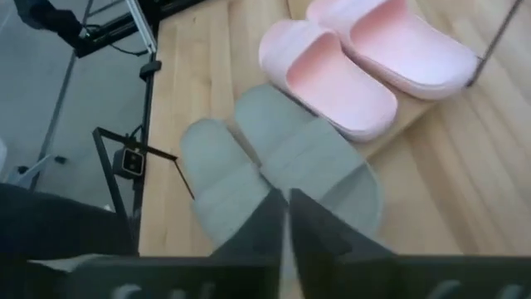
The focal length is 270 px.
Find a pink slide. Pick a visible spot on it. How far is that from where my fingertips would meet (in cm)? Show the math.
Where the fingertips would meet: pixel (289, 198), depth ≈ 10.9 cm
Pink slide: pixel (307, 66), depth ≈ 37.0 cm
Ahead = object depth − fingertip depth = 37.0 − 10.9 = 26.1 cm
Right of the fingertips ≈ 5.0 cm
Down from the fingertips ≈ -13.7 cm
Total distance = √(ahead² + right² + down²) = √(26.1² + 5.0² + (-13.7)²) = 29.9 cm
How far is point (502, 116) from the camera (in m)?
0.339
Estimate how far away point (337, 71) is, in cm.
36.3
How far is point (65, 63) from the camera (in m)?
2.716
